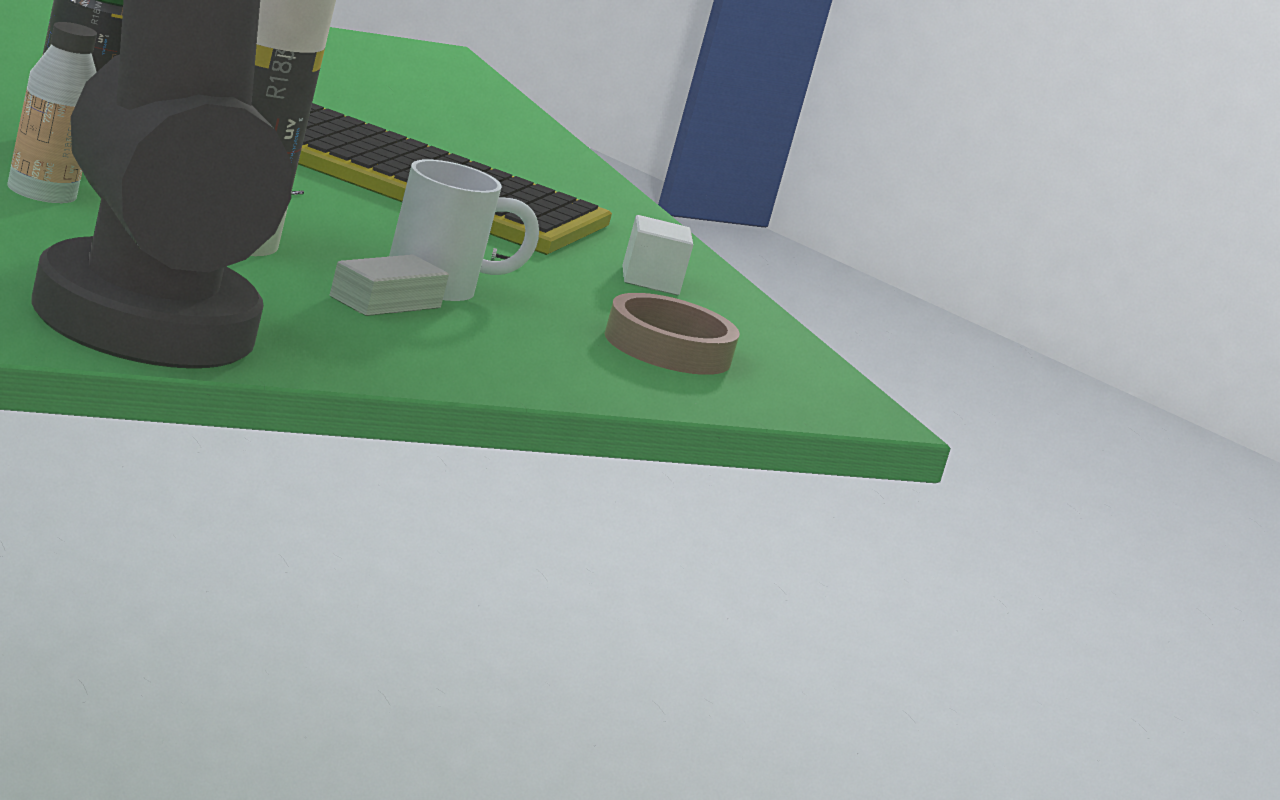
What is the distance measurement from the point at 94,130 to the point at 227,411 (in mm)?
193

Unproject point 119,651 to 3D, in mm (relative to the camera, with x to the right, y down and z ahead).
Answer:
(-550, 266, 3365)

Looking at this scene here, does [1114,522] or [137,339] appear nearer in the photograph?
[137,339]

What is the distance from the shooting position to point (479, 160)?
2.616 m

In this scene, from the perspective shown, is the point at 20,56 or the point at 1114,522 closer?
the point at 20,56

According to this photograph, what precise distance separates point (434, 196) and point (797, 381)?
293 millimetres

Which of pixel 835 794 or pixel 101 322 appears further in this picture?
pixel 835 794

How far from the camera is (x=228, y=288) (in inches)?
80.04

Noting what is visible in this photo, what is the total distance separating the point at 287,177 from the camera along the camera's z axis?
6.444 ft

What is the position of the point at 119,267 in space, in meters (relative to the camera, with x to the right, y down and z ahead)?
(-0.324, -0.082, 1.979)

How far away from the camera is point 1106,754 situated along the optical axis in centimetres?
379.8

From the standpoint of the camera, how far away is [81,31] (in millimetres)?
2199

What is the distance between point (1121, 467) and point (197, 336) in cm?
308.1

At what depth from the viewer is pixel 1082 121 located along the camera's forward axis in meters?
5.258

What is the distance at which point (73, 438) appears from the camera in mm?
3889

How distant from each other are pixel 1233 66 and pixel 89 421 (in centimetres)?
206.4

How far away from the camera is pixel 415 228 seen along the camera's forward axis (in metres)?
2.229
